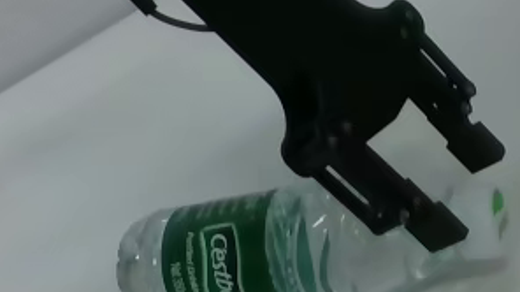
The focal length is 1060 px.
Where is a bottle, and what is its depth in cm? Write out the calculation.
Location: (283, 273)
Endpoints: (116, 278), (506, 225)
Apparent size = √((506 - 116)² + (278 - 225)²) = 394 px
Real size ≈ 17.8 cm
Distance = focal length × real size / apparent size = 1060 × 17.8 / 394 = 47.9 cm
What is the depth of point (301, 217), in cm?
45.4
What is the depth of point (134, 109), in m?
0.777
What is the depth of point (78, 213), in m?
0.670
